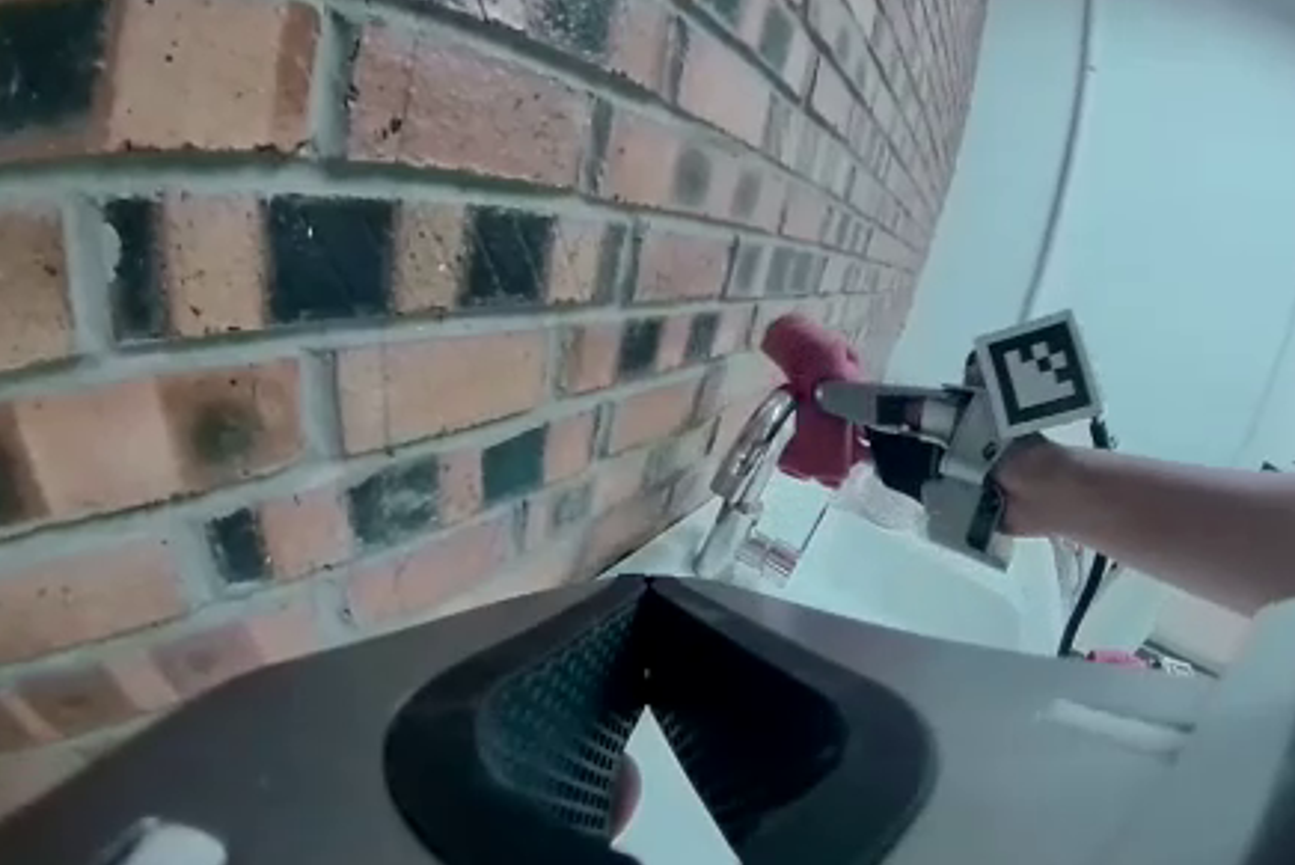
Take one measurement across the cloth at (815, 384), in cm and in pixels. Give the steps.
Actual span ≈ 13.1 cm
Edges: (806, 320), (830, 485)
Span in the image = √((830 − 806)² + (485 − 320)²) = 167 px
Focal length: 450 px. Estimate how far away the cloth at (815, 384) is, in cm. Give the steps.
Distance = focal length × actual span ÷ span in the image = 450 × 13.1 ÷ 167 = 35.3 cm
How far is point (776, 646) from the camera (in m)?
0.073
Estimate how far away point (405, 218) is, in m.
0.153
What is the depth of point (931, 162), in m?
0.877
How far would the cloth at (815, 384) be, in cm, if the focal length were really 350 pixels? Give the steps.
Distance = focal length × actual span ÷ span in the image = 350 × 13.1 ÷ 167 = 27.5 cm
